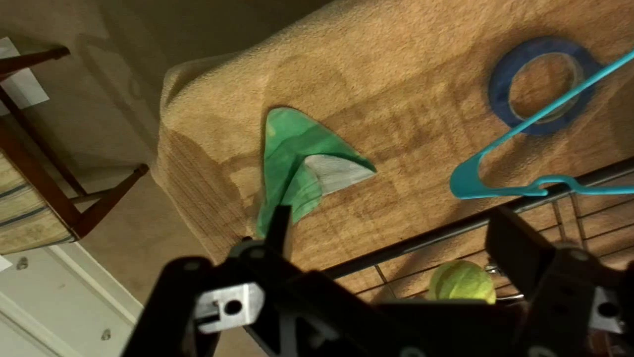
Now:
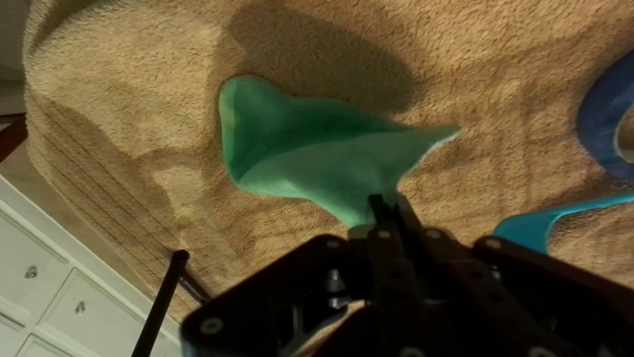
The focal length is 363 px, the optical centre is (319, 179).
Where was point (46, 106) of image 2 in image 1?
[171, 136]
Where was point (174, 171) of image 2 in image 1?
[243, 171]
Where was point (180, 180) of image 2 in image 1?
[246, 177]
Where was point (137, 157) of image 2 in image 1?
[221, 163]
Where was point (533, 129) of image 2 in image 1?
[464, 112]
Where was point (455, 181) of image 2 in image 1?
[425, 156]
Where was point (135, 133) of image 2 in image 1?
[221, 146]
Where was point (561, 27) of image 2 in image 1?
[456, 48]
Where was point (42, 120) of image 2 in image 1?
[168, 145]
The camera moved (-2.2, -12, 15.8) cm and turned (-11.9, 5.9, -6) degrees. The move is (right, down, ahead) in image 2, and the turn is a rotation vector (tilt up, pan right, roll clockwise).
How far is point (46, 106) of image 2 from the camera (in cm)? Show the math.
In image 1: (171, 136)
Lens distortion: small
Corrected for the turn = (171, 136) rotated by (11.9, -5.9, 6) degrees = (126, 33)
Parallax in x = 126 - 46 = 80 px
Pixels from centre = 126 - 319 = -193 px
Depth = (focal length * move right - pixels from centre * move ahead) / parallax = (363 * (-2.2) - (-193) * 15.8) / 80 = (-798.6 - (-3049.4)) / 80 = 2250.8 / 80 = 28.1 cm
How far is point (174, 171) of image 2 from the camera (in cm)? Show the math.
In image 1: (243, 171)
Lens distortion: small
Corrected for the turn = (243, 171) rotated by (11.9, -5.9, 6) degrees = (205, 82)
Parallax in y = 82 - 171 = -89 px
Pixels from centre = 82 - 179 = -97 px
Depth = (focal length * move down - pixels from centre * move ahead) / parallax = (363 * (-12) - (-97) * 15.8) / (-89) = (-4356 - (-1532.6)) / (-89) = -2823.4 / (-89) = 31.7 cm
